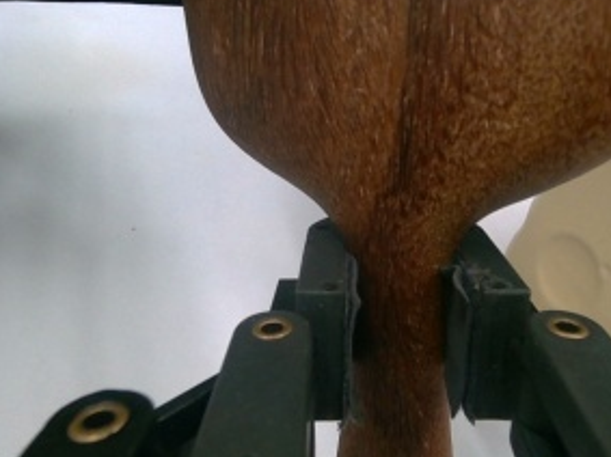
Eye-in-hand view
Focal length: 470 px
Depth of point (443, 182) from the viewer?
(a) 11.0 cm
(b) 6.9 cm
b
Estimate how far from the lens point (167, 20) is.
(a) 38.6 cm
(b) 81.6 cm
a
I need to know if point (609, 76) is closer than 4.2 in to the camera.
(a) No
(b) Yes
b
